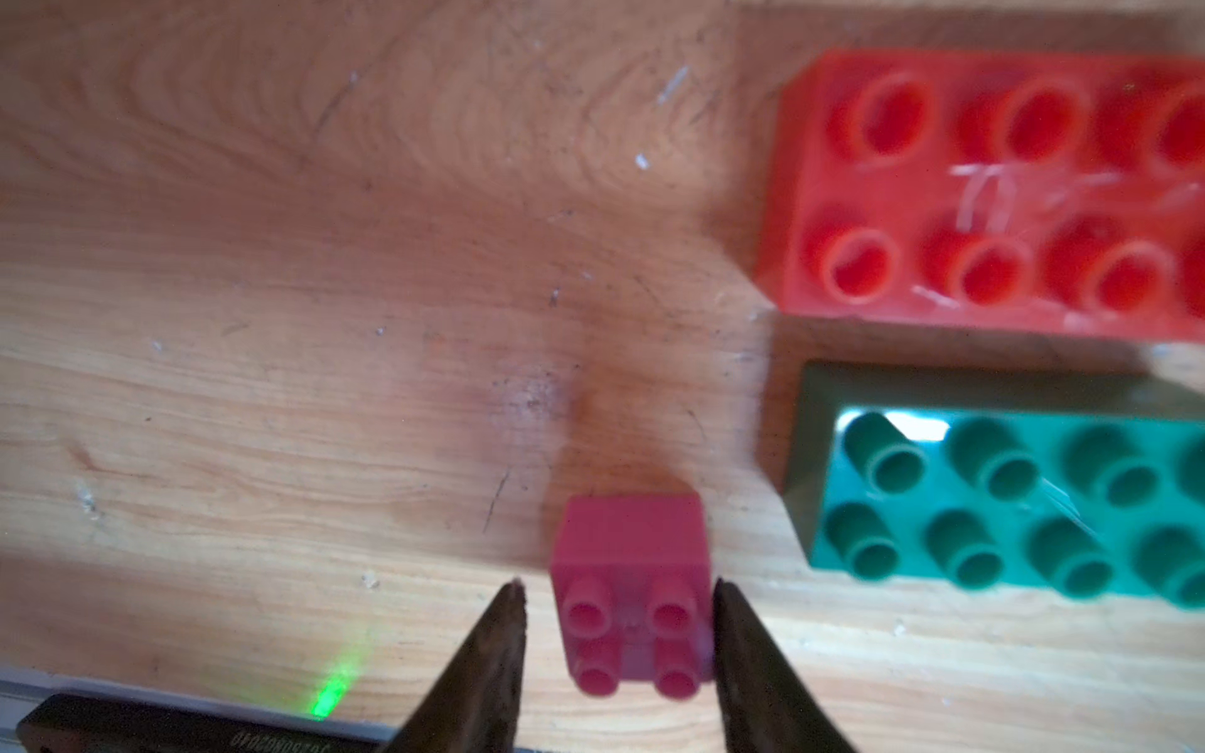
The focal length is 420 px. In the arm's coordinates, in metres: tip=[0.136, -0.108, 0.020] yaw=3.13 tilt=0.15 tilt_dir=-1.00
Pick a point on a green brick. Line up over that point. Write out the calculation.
Green brick: at (1004, 496)
Where the gripper would land: (609, 602)
Gap right in the image ≈ 0.065 m
Gap up in the image ≈ 0.038 m
Image right, in the arm's axes = (cos(yaw), sin(yaw)) = (cos(3.13), sin(3.13)) = (-1.000, 0.012)
Image up, in the arm's axes = (-sin(yaw), cos(yaw)) = (-0.012, -1.000)
Move = gap right * image right + gap up * image up = 0.065 * (-1.000, 0.012) + 0.038 * (-0.012, -1.000) = (-0.065, -0.037) m
Target = tip + move = (0.136, -0.108) + (-0.065, -0.037) = (0.071, -0.145) m
Length of the move = sqrt((-0.065)^2 + (-0.037)^2) = 0.075 m
Already lined up (within 0.02 m)? 0.075 >= 0.02, so no
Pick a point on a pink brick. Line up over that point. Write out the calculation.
Pink brick: at (631, 554)
Where the gripper would land: (609, 602)
Gap right in the image ≈ 0.005 m
Gap up in the image ≈ 0.019 m
Image right, in the arm's axes = (cos(yaw), sin(yaw)) = (cos(3.13), sin(3.13)) = (-1.000, 0.012)
Image up, in the arm's axes = (-sin(yaw), cos(yaw)) = (-0.012, -1.000)
Move = gap right * image right + gap up * image up = 0.005 * (-1.000, 0.012) + 0.019 * (-0.012, -1.000) = (-0.005, -0.019) m
Target = tip + move = (0.136, -0.108) + (-0.005, -0.019) = (0.131, -0.127) m
Length of the move = sqrt((-0.005)^2 + (-0.019)^2) = 0.01965 m
Already lined up (within 0.02 m)? 0.01965 < 0.02, so yes
